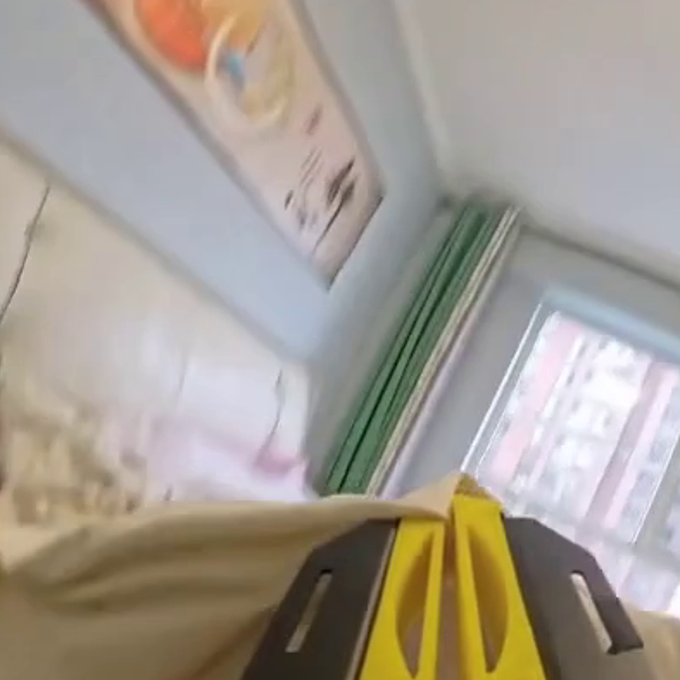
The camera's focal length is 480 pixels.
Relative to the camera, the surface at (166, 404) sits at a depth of 168.2 cm.
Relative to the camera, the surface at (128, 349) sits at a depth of 153.5 cm.
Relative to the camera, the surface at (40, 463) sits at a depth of 79.9 cm.
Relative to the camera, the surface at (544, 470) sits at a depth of 292.5 cm.
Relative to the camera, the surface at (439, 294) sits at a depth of 322.2 cm.
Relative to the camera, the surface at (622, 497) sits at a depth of 269.0 cm.
